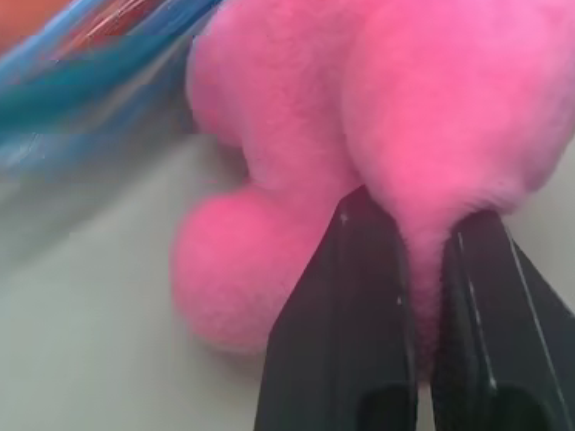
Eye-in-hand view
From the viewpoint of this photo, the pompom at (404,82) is 79 millimeters away.
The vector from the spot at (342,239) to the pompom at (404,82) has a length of 24 millimeters.
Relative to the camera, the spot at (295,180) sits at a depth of 108 millimeters.
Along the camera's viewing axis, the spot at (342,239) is 71 millimeters out.
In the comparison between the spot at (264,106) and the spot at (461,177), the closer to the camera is the spot at (461,177).
